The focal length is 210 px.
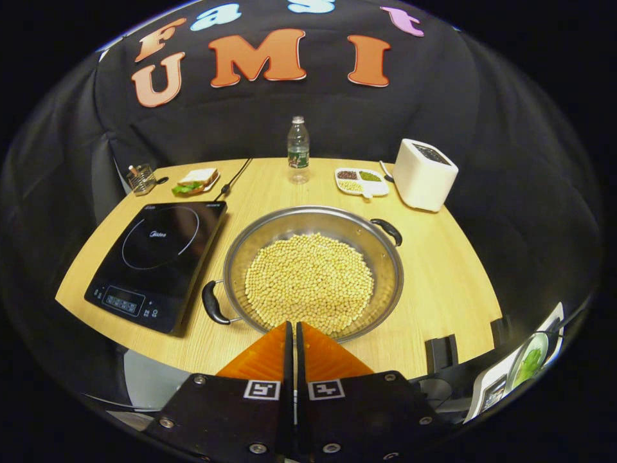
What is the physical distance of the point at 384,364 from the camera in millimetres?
229

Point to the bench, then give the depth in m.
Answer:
(445, 283), 0.340 m

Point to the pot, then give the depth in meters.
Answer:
[313, 272], 0.347 meters

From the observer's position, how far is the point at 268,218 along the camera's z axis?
35.9 cm

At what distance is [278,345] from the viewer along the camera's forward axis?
10.4 centimetres

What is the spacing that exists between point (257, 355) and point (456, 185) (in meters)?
1.064

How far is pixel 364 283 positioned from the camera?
0.326 m

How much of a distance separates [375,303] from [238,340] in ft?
0.707

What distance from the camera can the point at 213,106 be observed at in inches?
23.66

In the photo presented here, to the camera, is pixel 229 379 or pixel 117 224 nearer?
pixel 229 379

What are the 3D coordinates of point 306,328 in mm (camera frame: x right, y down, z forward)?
(0, 77, 129)

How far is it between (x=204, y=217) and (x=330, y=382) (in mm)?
416

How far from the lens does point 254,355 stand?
90mm

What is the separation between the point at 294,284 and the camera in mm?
330

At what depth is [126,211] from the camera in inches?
19.27

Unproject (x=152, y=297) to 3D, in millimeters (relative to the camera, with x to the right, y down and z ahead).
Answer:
(-253, 122, 250)

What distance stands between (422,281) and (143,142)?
1246 mm

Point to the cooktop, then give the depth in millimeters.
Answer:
(159,260), 305 millimeters

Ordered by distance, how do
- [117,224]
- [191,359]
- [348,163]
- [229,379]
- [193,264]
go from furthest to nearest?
[348,163], [117,224], [193,264], [191,359], [229,379]

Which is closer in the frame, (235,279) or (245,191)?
(235,279)
